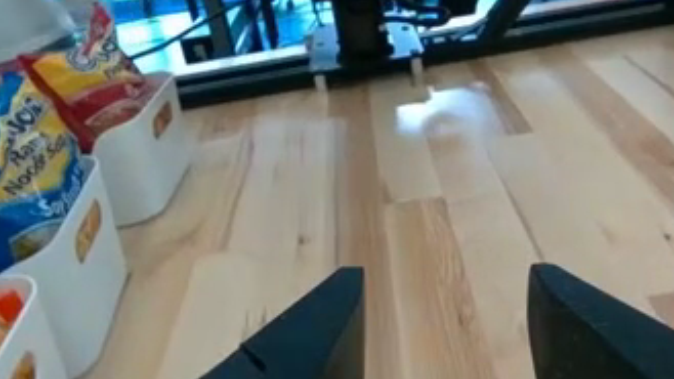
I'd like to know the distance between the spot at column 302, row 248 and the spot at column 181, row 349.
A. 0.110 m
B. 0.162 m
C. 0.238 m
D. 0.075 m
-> A
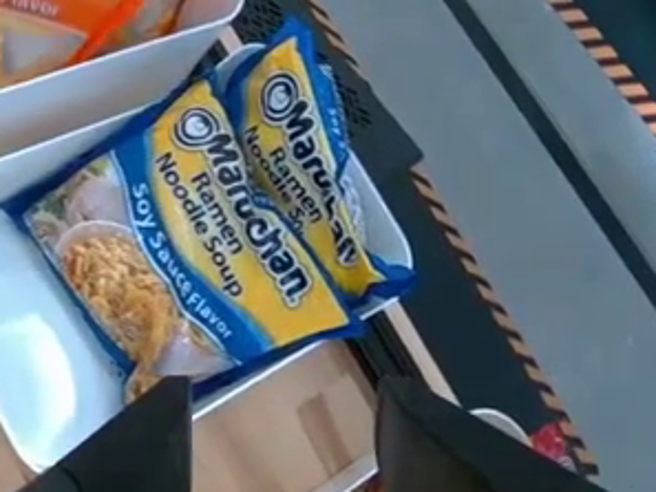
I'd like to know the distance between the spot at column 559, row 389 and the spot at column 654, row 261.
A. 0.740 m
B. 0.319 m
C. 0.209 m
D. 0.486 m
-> D
